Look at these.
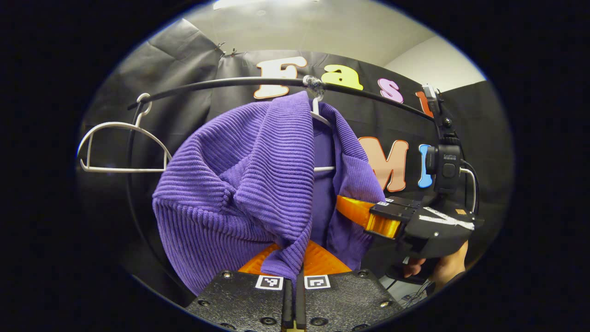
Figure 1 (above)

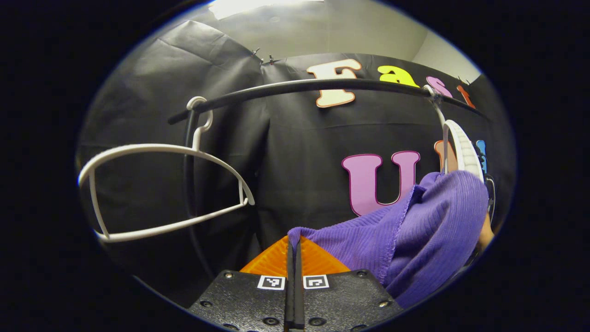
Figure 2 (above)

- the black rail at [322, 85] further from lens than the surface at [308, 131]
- No
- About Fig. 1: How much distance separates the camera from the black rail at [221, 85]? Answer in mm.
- That's 180 mm.
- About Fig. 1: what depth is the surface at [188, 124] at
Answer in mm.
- That's 425 mm.
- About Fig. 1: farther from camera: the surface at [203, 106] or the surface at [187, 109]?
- My answer is the surface at [203, 106].
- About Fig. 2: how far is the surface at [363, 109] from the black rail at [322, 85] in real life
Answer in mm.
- About 440 mm, straight-line.
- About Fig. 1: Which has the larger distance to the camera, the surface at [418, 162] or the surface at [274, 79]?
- Looks like the surface at [418, 162].
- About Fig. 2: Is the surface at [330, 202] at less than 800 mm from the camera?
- Yes
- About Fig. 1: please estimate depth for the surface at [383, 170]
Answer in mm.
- It's roughly 554 mm from the lens.
